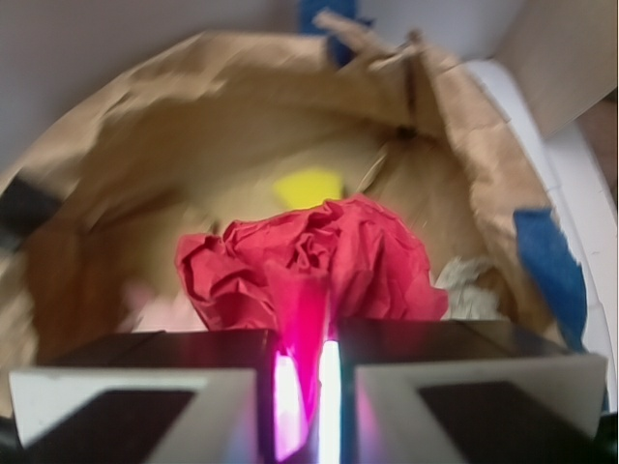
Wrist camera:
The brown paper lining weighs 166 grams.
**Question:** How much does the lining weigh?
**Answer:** 166 grams

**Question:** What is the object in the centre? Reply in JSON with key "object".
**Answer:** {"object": "crumpled paper"}

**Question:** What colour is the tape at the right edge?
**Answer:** Blue

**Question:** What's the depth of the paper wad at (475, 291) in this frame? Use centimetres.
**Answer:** Approx. 17 centimetres.

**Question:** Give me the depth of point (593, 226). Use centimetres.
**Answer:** Approx. 20 centimetres.

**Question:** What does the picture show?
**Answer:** A robot gripper reaches into a container lined with brown paper that holds crumpled items of various colours.

